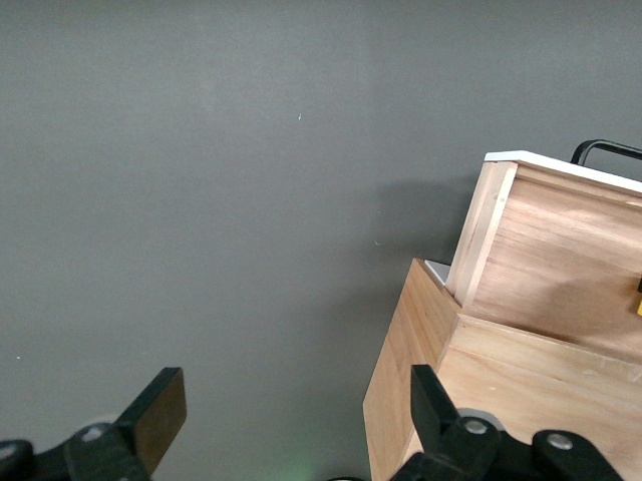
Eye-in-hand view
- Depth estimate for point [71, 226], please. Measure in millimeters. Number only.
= 566
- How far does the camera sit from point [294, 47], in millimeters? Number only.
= 501
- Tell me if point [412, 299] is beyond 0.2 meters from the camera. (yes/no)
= yes
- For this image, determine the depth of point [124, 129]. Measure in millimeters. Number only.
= 531
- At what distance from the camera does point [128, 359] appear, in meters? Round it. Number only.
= 0.62
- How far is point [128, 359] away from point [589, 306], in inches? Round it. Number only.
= 26
